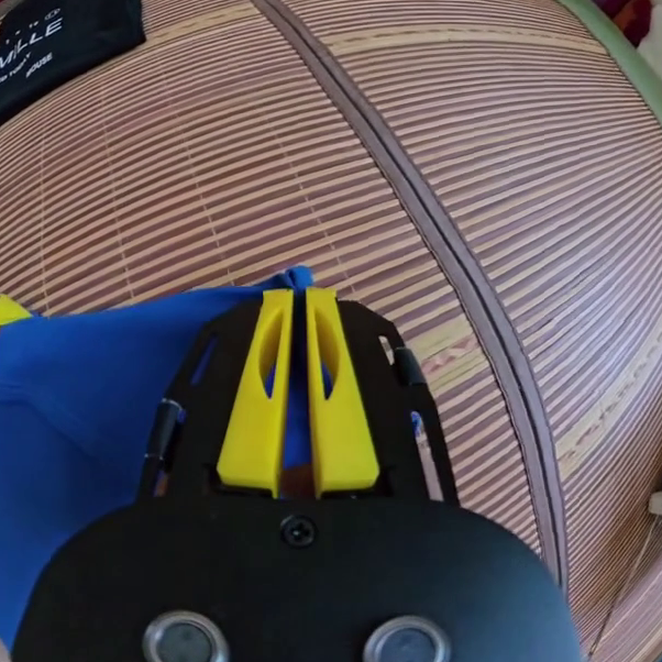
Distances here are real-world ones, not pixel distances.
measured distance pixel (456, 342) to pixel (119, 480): 357 mm
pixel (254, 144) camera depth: 300 mm
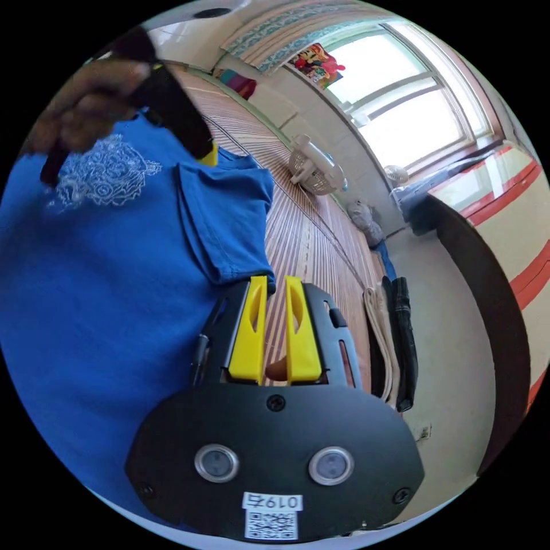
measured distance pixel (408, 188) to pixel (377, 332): 1661 mm
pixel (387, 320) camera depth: 536 mm
